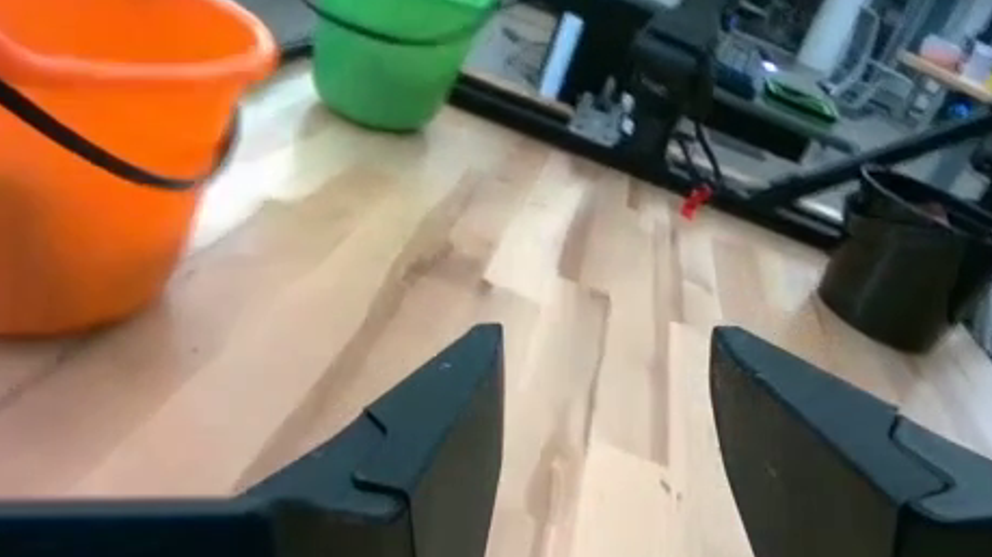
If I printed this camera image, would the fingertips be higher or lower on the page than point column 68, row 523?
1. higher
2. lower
1.
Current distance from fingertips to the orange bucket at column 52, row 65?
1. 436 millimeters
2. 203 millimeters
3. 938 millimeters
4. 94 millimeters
2.
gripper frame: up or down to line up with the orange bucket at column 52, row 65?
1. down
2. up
2.
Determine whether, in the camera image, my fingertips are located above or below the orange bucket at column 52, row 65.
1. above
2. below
2.
